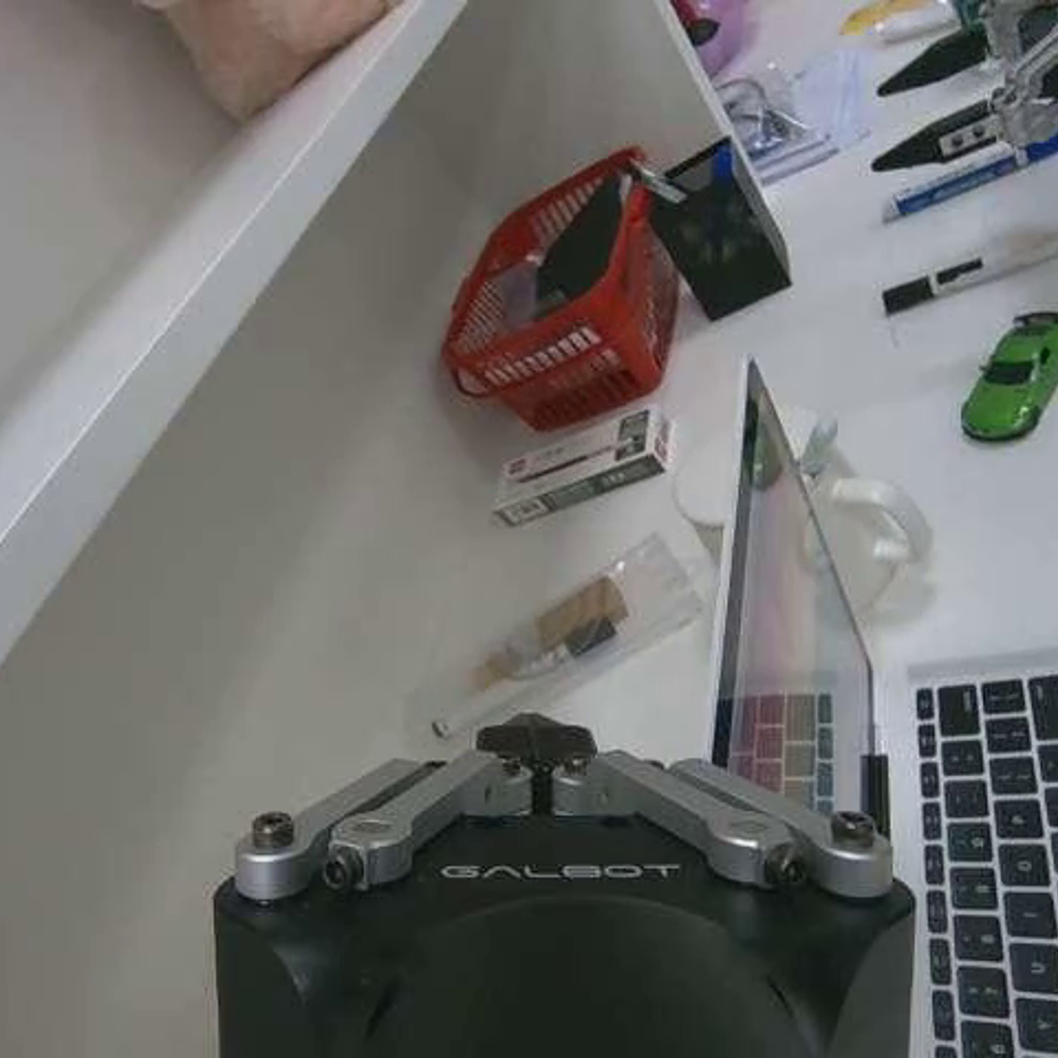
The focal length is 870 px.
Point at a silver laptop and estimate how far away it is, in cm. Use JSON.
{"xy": [1026, 776], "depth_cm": 35.5}
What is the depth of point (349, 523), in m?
0.657
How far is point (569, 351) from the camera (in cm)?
67.4
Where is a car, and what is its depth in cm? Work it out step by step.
Position in the image: (1026, 369)
Opposite edges: (989, 359), (1050, 396)
Size in the image = sqrt((1050 - 989)^2 + (396 - 359)^2) = 71 px
Real size: about 3.8 cm
Distance = focal length * real size / size in the image = 870 * 3.8 / 71 = 46.6 cm
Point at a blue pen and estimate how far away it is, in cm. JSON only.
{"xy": [973, 177], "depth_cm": 64.3}
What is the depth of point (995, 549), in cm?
43.7
